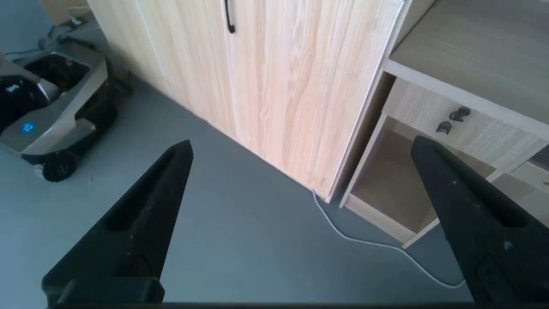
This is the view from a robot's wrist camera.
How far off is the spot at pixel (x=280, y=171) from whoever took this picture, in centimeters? roughly 114.4 centimeters
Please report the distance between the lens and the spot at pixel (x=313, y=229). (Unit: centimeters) roughly 102.0 centimeters
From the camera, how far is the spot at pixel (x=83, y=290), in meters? roughly 0.065 meters
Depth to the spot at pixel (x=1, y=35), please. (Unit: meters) roughly 1.456 meters
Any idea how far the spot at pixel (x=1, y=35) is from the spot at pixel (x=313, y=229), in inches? roughly 73.0 inches
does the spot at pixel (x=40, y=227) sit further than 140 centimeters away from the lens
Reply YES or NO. NO
